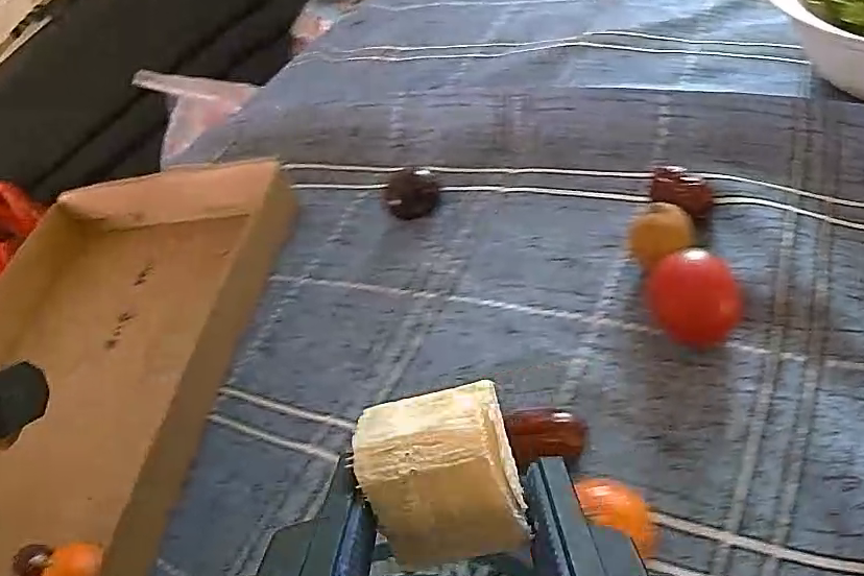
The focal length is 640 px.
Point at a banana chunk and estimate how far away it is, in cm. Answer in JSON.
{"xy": [438, 486], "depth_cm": 10.6}
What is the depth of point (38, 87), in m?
0.962
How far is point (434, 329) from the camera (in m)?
0.268
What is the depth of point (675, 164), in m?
0.283
